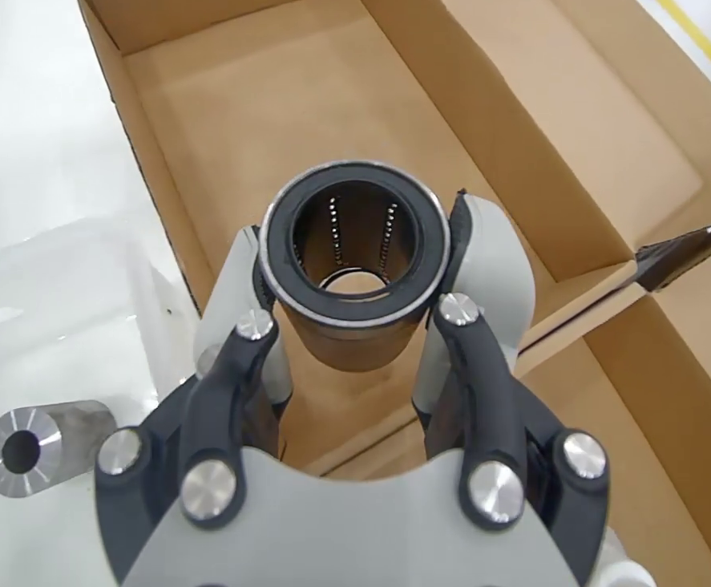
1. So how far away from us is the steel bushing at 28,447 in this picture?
About 181 mm.
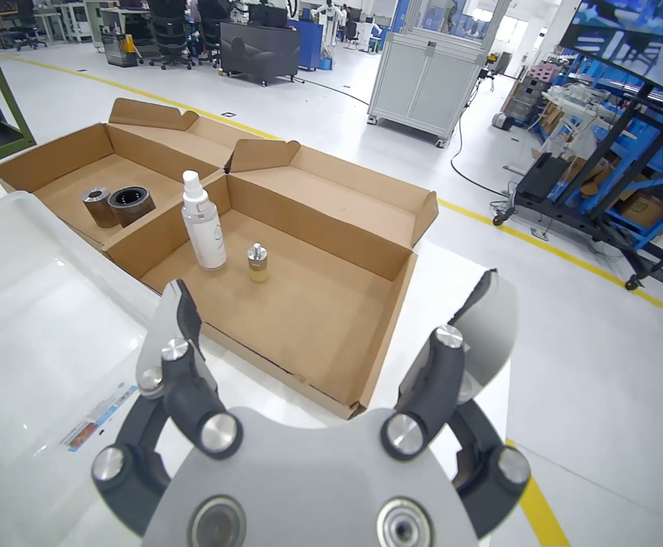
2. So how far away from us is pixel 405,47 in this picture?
About 2054 mm.
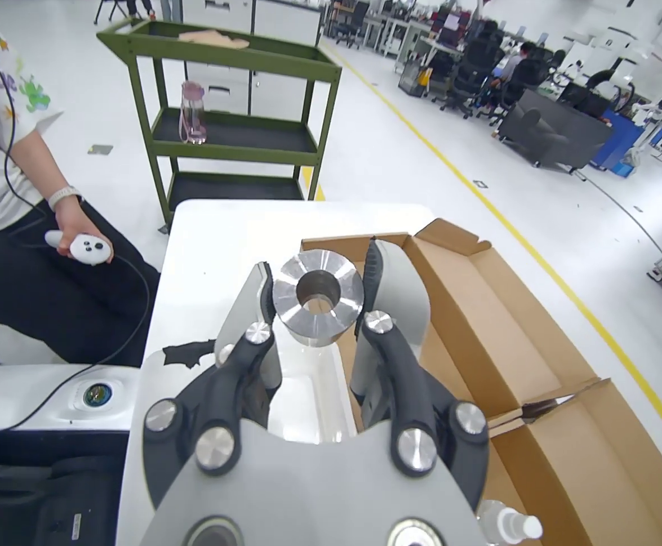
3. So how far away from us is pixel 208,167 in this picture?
About 1684 mm.
